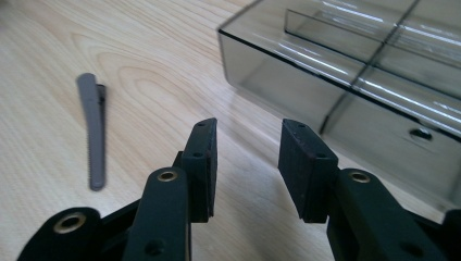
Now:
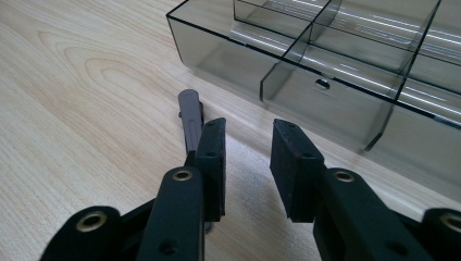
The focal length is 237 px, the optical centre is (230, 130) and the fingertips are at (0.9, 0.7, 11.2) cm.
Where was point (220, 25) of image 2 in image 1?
[269, 37]
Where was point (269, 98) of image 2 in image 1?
[330, 133]
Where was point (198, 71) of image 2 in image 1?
[242, 90]
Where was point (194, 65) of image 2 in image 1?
[237, 83]
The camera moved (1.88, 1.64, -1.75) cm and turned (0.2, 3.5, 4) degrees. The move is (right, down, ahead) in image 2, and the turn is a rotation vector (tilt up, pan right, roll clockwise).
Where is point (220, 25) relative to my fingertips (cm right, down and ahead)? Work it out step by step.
Same point in image 1: (269, 37)
Lens distortion: small
Without the rotation = (269, 37) rotated by (-0.2, -3.5, -4) degrees = (248, 37)
Shift in x = 248 - 220 = 28 px
Pixels from centre = 248 - 230 = 18 px
Depth = (focal length · move right - pixels from centre · move ahead) / shift = (237 · 1.88 - 18 · (-1.75)) / 28 = (445.56 - (-31.5)) / 28 = 477.06 / 28 = 17.0 cm
Right of the camera = (x - centre x) · depth / focal length = (220 - 230) · 17.0 / 237 = -0.7 cm
Down from the camera = (y - centre y) · depth / focal length = (25 - 130) · 17.0 / 237 = -7.5 cm
From the fingertips = (right, down, depth) - fingertips = (-0.7, -7.5, 17.0) - (0.9, 0.7, 11.2) = (-1.6, -8.2, 5.8) cm
Would the fingertips close on that exact spot? no
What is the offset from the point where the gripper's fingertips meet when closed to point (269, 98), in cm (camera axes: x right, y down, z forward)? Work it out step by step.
Same point in image 1: (330, 133)
Lens distortion: small
Without the rotation = (330, 133) rotated by (-0.2, -3.5, -4) degrees = (313, 127)
Shift in x = 313 - 269 = 44 px
Pixels from centre = 313 - 230 = 83 px
Depth = (focal length · move right - pixels from centre · move ahead) / shift = (237 · 1.88 - 83 · (-1.75)) / 44 = (445.56 - (-145.25)) / 44 = 590.81 / 44 = 13.4 cm
Right of the camera = (x - centre x) · depth / focal length = (269 - 230) · 13.4 / 237 = 2.2 cm
Down from the camera = (y - centre y) · depth / focal length = (98 - 130) · 13.4 / 237 = -1.8 cm
From the fingertips = (right, down, depth) - fingertips = (2.2, -1.8, 13.4) - (0.9, 0.7, 11.2) = (1.3, -2.5, 2.2) cm
Would the fingertips close on that exact spot? no
